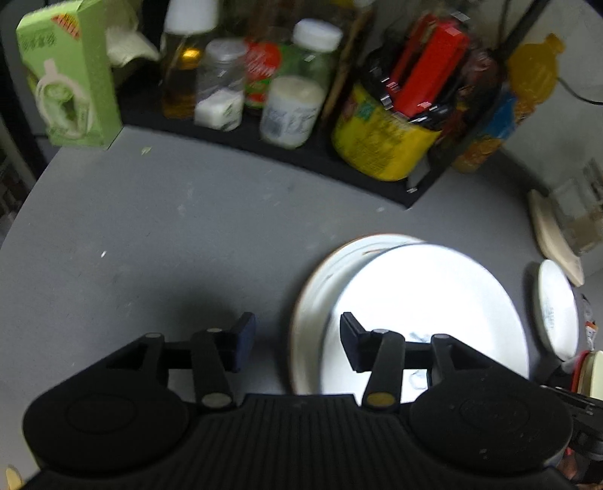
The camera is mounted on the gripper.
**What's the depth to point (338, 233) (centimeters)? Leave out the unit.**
27

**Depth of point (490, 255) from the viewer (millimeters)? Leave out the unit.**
323

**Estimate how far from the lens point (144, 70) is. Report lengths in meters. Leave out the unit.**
0.27

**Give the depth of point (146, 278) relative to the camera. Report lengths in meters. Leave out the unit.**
0.20

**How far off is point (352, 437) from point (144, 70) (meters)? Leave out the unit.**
0.42

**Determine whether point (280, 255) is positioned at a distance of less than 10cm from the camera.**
No

